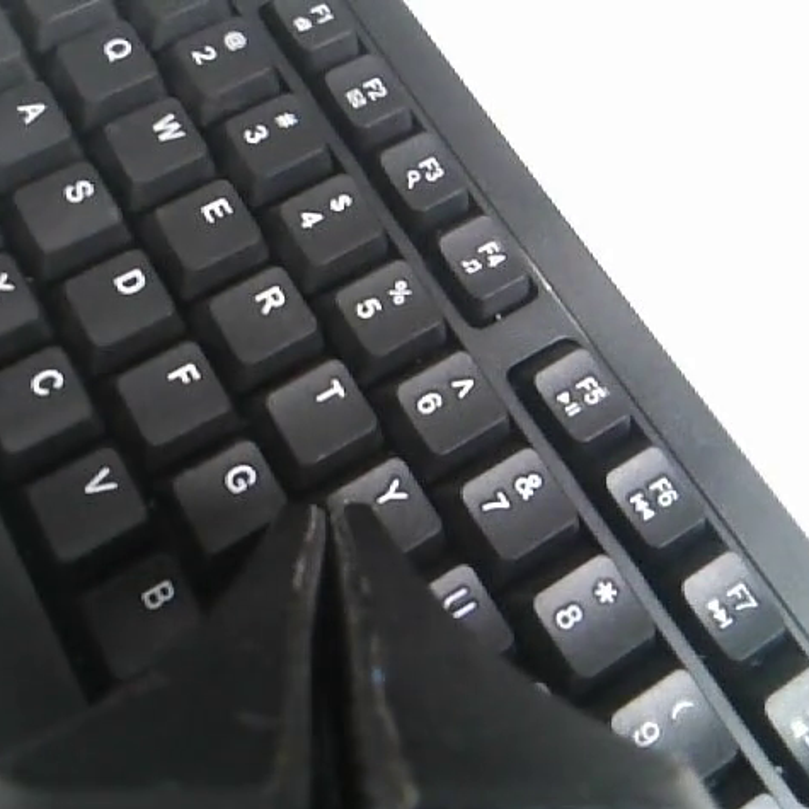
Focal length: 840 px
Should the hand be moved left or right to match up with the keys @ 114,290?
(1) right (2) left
(2) left

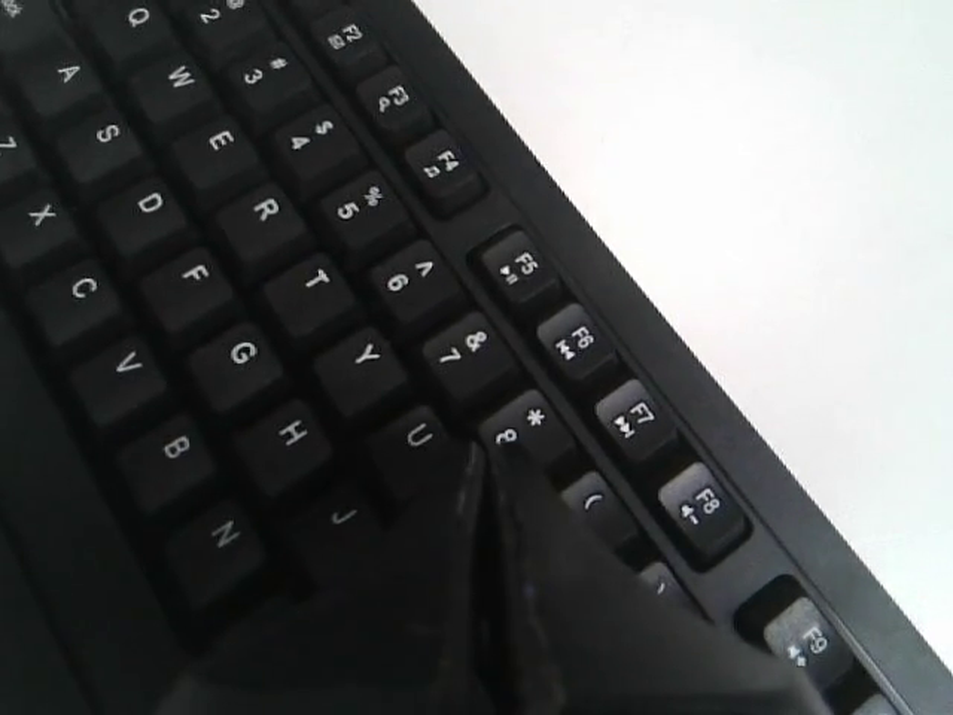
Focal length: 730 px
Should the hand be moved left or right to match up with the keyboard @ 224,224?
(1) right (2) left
(2) left

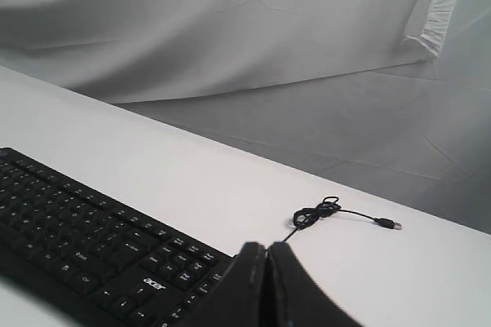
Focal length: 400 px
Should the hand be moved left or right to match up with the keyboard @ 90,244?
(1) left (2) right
(1) left

